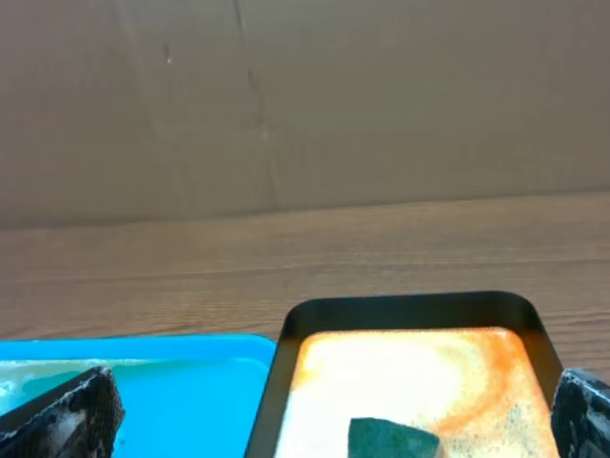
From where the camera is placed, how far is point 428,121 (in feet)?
1.83

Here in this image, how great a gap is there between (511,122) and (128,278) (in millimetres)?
497

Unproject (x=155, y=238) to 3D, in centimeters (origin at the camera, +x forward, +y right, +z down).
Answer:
(63.7, -20.3, 1.3)

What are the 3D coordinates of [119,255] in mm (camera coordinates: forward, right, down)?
(602, -239, 34)

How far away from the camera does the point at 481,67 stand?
51.7cm

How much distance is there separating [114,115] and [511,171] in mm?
530

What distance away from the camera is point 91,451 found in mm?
88

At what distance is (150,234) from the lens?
64.9 centimetres

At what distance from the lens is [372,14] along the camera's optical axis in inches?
20.10

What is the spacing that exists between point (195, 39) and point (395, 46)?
24.1 centimetres

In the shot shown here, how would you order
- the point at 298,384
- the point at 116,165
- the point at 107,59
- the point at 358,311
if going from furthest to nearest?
the point at 116,165 → the point at 107,59 → the point at 358,311 → the point at 298,384

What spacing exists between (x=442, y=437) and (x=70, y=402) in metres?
0.25

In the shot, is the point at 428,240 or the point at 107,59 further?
the point at 107,59

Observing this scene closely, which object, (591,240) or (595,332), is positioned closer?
(595,332)

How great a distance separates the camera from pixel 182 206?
0.67 m

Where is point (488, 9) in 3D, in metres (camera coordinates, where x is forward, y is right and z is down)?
(0.488, 0.204, -0.244)

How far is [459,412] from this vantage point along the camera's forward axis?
28.8 centimetres

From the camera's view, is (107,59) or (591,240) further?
(107,59)

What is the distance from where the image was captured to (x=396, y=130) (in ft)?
1.87

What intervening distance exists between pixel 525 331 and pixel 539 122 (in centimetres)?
31.3

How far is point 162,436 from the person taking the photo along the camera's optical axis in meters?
0.32

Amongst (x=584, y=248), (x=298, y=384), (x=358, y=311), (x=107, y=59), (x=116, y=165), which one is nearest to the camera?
(x=298, y=384)

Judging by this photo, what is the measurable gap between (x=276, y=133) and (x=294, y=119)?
0.03 metres
